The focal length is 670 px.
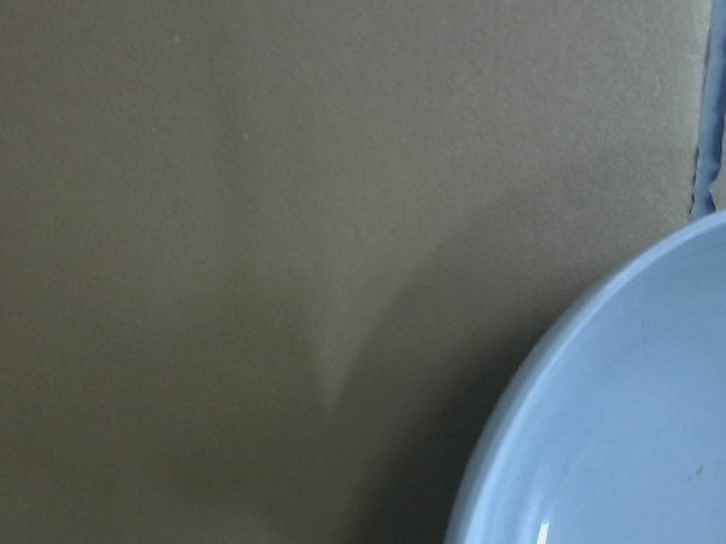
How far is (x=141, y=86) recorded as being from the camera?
131mm

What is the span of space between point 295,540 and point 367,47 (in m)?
0.112

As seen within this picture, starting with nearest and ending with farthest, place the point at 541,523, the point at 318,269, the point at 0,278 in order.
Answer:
1. the point at 0,278
2. the point at 318,269
3. the point at 541,523

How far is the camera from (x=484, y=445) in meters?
0.166

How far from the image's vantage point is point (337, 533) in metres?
0.155

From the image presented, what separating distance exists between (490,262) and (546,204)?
0.070 feet

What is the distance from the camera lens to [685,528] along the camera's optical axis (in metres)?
0.185

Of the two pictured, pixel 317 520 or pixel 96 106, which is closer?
pixel 96 106

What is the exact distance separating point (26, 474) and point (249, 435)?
0.142 feet

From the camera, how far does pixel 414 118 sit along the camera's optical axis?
0.498 feet

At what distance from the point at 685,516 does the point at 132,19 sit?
0.615 feet

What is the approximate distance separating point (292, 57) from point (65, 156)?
0.161 ft

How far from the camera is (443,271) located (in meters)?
0.158

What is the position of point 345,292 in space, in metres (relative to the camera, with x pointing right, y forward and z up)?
(-0.004, 0.150, -0.005)

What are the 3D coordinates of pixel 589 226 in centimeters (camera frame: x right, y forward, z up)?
(5.9, 17.2, 1.2)

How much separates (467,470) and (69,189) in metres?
0.111

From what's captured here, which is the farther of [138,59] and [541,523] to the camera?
[541,523]

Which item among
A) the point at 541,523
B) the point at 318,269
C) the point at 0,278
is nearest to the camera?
the point at 0,278

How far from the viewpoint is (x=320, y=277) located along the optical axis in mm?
148

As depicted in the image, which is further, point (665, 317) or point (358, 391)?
point (665, 317)

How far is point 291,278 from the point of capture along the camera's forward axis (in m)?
0.145

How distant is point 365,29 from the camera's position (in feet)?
0.478

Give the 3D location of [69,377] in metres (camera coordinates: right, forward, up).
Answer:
(-0.057, 0.131, -0.021)
